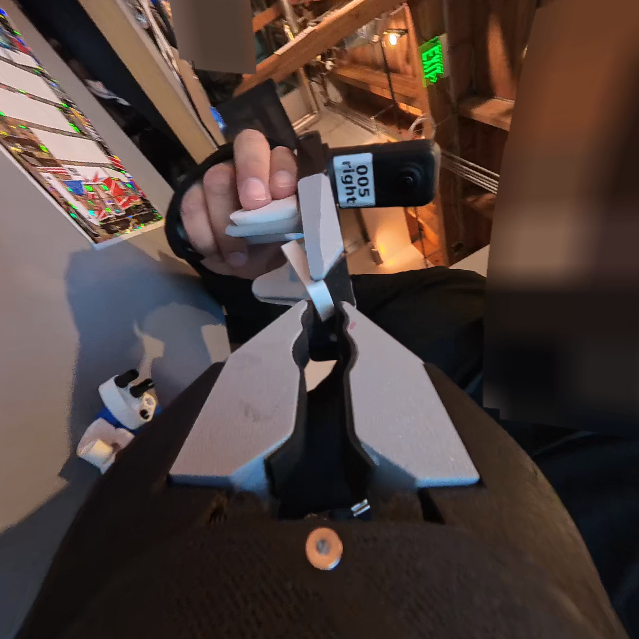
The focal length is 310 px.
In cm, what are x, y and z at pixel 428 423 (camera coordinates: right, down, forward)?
(2.7, 2.6, 7.4)

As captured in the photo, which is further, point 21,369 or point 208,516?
point 21,369

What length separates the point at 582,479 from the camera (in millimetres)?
245

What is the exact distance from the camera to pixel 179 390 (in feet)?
0.658

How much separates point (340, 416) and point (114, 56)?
0.475 m

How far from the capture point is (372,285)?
0.434 meters

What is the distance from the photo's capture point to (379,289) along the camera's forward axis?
0.424 m

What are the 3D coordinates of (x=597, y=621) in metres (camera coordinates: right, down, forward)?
(0.041, 0.045, 0.043)

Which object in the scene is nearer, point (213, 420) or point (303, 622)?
point (303, 622)

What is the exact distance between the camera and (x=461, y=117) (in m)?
3.840

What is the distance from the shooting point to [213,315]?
0.326 metres

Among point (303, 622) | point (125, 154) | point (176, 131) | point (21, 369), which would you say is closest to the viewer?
point (303, 622)

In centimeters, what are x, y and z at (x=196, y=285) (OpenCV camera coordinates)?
(-12.9, -3.4, 33.0)

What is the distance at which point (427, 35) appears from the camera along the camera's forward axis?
337.0cm

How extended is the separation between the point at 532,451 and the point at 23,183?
0.407 metres

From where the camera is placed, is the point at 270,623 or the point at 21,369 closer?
the point at 270,623

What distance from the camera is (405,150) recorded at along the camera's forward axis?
225mm

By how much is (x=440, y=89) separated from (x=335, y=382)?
175.51 inches

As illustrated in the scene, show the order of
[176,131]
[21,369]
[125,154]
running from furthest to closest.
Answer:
1. [176,131]
2. [125,154]
3. [21,369]

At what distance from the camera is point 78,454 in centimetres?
11.6

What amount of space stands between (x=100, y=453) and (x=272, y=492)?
3.38 inches

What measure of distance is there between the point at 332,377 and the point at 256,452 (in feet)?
1.064

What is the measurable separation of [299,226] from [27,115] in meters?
0.221
